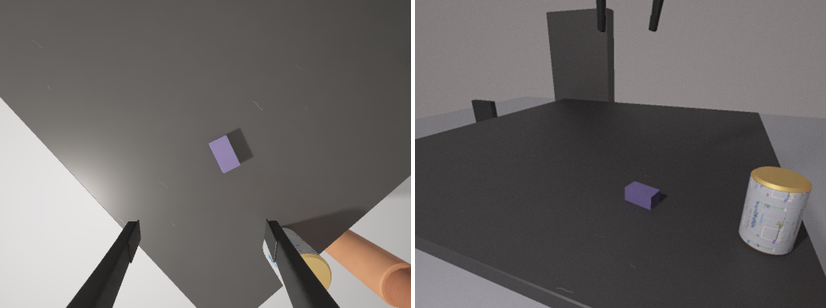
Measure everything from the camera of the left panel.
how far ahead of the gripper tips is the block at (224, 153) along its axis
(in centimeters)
27.1
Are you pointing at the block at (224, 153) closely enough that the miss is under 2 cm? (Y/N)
N
